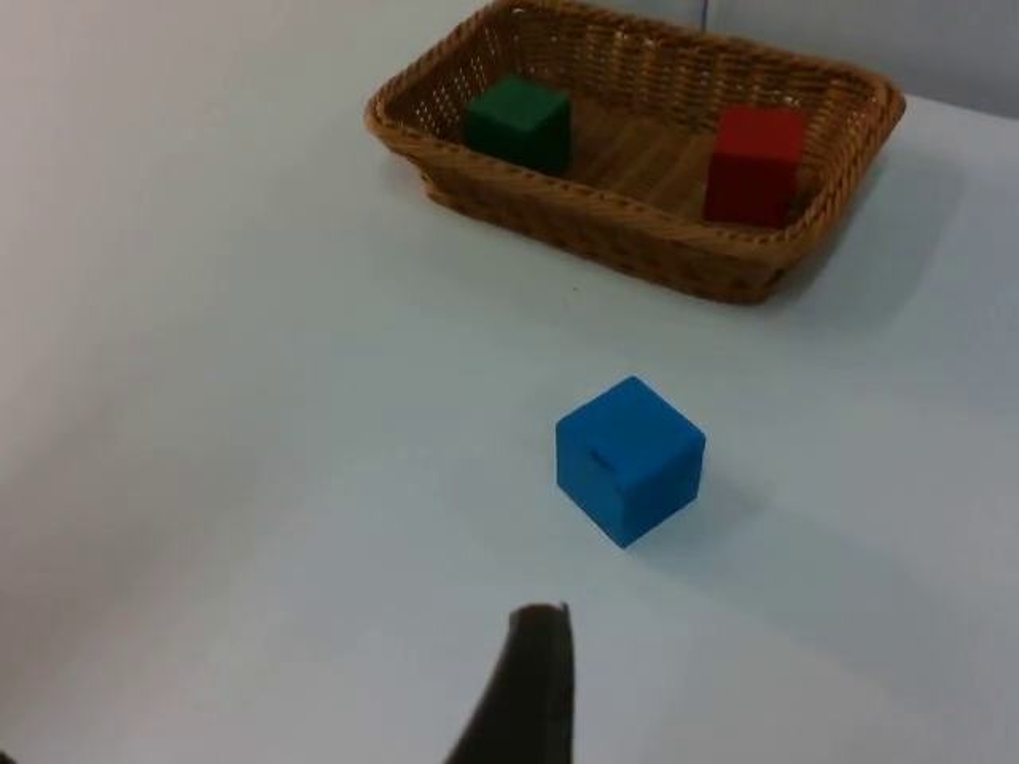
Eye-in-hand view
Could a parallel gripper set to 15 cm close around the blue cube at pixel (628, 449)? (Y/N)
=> Y
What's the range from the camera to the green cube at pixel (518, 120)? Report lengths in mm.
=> Its depth is about 592 mm.
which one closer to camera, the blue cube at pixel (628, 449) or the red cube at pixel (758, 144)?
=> The blue cube, it seems.
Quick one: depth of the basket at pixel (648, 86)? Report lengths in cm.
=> Its depth is about 67 cm.
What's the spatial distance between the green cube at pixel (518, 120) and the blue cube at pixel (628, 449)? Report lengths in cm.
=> approx 25 cm
